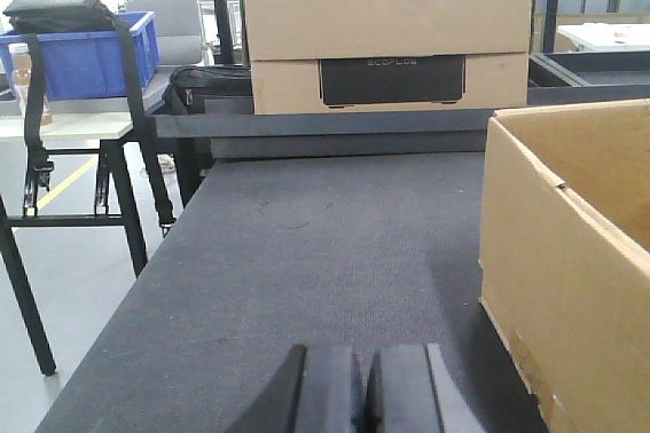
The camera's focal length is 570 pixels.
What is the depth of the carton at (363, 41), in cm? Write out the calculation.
True size ≈ 47.9 cm
Edge pixels: (248, 44), (530, 37)
Size in the image = √((530 - 248)² + (44 - 37)²) = 282 px
Distance = focal length × true size / size in the image = 570 × 47.9 / 282 = 96.8 cm
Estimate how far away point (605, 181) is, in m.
0.529
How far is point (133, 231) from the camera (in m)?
1.456
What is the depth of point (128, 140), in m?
1.382
